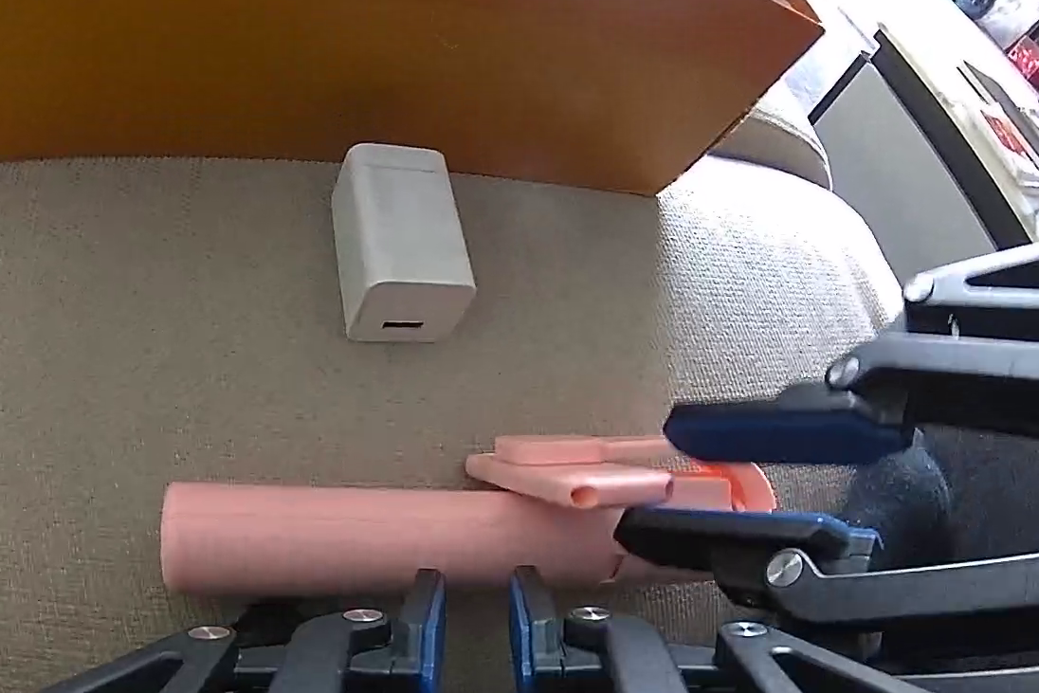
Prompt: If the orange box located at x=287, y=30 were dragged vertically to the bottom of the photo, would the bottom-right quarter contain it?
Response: No.

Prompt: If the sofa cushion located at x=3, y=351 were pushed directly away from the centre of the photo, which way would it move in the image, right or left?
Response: Left.

